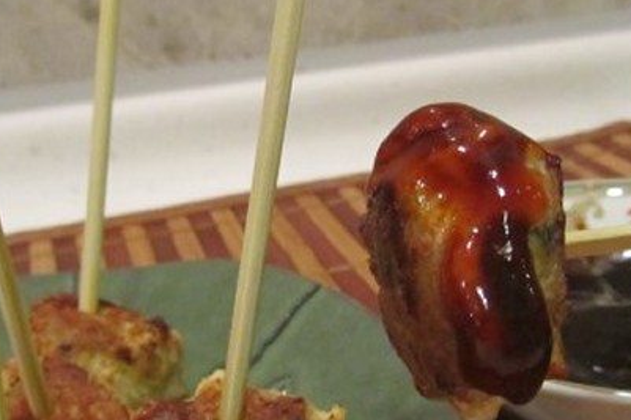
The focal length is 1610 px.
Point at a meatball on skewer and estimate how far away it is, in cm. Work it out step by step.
Pixel: (469, 255)
Endpoints: (447, 104), (491, 419)
Apparent size = √((491 - 447)² + (419 - 104)²) = 318 px
Actual size ≈ 4.3 cm
Depth = focal length · actual size / apparent size = 1610 · 4.3 / 318 = 21.8 cm
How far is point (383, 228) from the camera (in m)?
0.224
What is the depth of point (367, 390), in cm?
28.7
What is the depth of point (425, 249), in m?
0.218
